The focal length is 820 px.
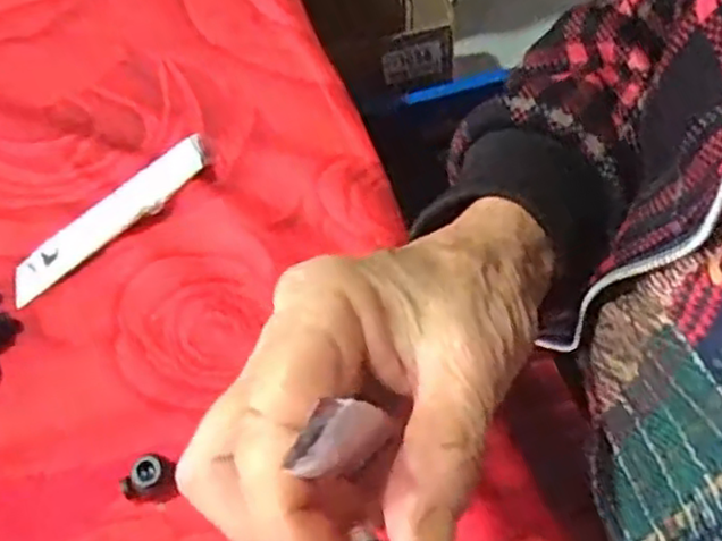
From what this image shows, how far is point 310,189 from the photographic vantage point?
0.377m

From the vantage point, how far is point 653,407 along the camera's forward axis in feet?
0.865

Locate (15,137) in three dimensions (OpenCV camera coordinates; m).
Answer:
(-0.167, -0.065, 0.402)

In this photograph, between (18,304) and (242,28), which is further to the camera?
(242,28)

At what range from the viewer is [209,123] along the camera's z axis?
40.4 cm

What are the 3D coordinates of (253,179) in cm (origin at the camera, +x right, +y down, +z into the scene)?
(-5.0, -4.2, 38.1)

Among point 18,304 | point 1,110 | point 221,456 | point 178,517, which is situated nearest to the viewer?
point 221,456

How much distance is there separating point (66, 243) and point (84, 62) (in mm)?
116

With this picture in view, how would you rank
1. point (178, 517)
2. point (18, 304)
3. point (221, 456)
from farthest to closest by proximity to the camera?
point (18, 304), point (178, 517), point (221, 456)

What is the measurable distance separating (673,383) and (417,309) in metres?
0.089

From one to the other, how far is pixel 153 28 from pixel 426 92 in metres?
0.349

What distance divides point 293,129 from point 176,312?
0.356 ft

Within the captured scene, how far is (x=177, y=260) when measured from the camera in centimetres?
36.3

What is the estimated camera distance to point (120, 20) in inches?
17.70

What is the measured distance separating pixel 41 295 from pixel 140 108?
10.8 cm

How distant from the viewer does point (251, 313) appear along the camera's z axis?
0.349 metres

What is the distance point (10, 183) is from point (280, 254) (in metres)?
0.140

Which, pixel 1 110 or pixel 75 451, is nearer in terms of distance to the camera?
pixel 75 451

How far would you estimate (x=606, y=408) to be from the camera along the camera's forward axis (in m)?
0.285

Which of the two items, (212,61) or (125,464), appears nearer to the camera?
(125,464)

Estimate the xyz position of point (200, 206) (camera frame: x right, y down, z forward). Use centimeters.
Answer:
(-7.3, -2.9, 37.4)

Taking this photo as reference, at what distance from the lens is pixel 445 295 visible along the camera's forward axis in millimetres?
222

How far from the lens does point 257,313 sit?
349mm
